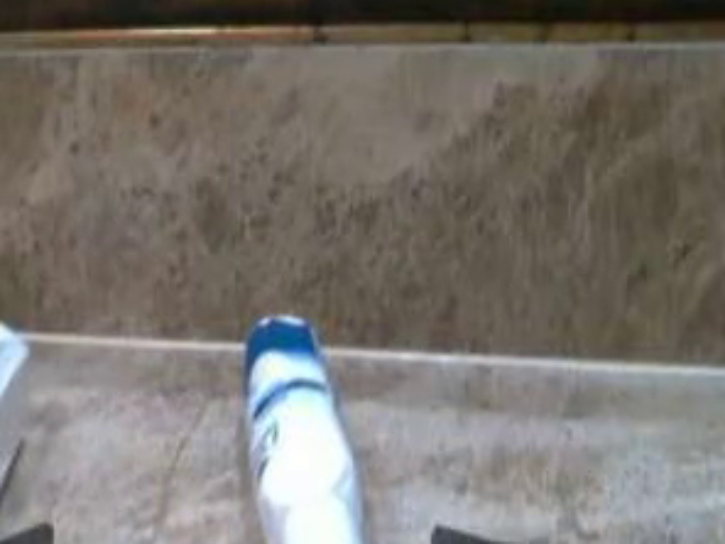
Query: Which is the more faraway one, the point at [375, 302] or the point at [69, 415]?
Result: the point at [375, 302]
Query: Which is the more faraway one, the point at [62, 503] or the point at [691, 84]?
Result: the point at [691, 84]
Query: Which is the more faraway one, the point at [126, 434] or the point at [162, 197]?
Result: the point at [162, 197]
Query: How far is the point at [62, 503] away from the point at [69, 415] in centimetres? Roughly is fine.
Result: 6 centimeters
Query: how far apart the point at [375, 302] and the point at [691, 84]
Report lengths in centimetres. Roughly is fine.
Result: 17 centimeters
